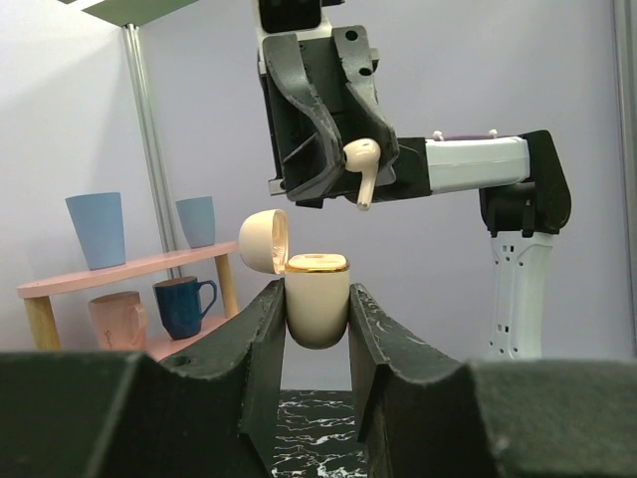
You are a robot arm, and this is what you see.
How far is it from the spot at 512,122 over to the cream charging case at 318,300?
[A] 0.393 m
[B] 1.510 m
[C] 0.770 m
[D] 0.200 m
C
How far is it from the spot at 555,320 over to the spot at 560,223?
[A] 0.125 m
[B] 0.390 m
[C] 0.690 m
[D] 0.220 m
B
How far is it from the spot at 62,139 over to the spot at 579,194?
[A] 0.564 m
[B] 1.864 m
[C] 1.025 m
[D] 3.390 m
C
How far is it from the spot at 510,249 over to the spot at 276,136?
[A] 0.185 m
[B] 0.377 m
B
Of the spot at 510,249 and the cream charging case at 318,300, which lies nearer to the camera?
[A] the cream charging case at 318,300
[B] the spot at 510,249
A
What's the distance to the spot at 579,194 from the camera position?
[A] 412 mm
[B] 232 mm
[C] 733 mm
C
